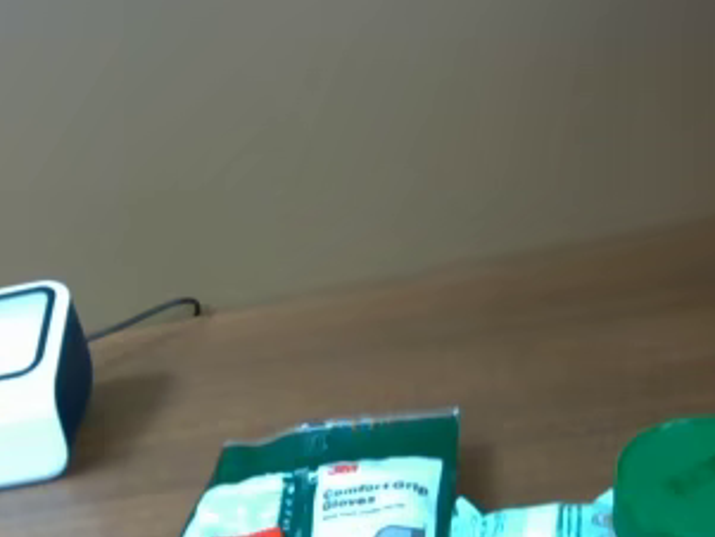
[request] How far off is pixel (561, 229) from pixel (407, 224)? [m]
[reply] My estimate is 0.123 m.
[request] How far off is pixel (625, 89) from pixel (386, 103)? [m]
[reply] My estimate is 0.176 m.
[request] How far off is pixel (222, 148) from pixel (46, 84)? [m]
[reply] My estimate is 0.138 m.
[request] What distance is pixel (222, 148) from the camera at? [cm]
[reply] Around 58.9 cm.
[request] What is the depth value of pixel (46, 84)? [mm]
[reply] Pixel (46, 84) sits about 558 mm away.
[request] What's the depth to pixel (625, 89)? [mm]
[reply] 598 mm, roughly.
